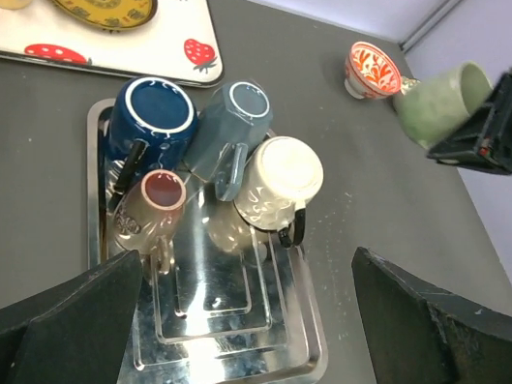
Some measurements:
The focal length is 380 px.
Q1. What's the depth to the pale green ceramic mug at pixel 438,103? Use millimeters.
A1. 466 mm

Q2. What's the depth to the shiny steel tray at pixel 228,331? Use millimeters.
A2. 405 mm

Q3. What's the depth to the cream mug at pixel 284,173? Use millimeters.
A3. 413 mm

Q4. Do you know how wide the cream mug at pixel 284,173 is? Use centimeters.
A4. 8 cm

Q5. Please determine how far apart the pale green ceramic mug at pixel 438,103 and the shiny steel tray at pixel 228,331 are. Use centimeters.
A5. 37 cm

